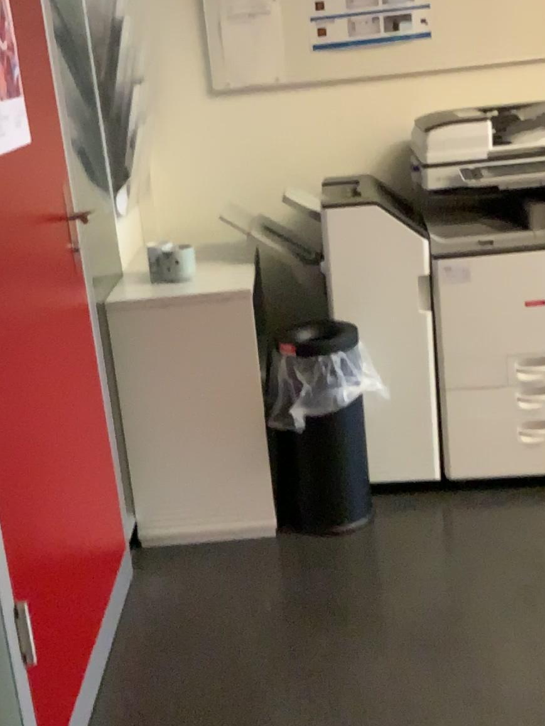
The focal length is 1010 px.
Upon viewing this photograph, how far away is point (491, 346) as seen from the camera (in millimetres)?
3059

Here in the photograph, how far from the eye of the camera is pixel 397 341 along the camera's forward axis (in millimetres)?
3064

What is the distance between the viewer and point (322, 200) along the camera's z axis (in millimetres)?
3378

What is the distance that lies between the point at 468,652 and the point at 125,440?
115cm

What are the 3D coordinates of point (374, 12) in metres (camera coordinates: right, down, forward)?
(0.35, -1.20, 3.40)

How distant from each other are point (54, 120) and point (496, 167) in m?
1.46

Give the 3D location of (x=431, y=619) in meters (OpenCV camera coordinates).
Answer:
(0.39, 0.64, 2.54)

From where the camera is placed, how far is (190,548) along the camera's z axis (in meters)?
3.04

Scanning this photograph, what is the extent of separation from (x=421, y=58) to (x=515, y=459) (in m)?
1.40

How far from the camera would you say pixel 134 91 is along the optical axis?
3.47 metres

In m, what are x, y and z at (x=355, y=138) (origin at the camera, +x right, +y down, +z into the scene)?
(0.29, -0.79, 3.54)

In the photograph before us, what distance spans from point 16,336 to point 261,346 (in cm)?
132

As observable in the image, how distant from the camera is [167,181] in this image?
142 inches

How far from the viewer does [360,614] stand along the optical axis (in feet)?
8.52

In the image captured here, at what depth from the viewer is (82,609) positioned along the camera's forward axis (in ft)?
7.43

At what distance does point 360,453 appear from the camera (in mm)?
3014
